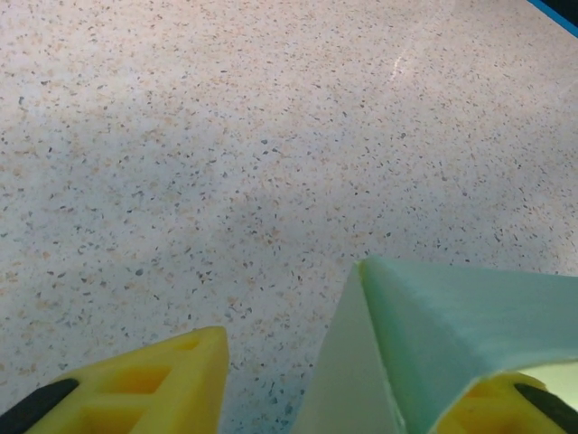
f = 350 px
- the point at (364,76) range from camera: 11.5 inches
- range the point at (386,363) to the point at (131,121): 7.8 inches
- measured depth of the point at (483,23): 16.3 inches
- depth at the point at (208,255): 6.9 inches
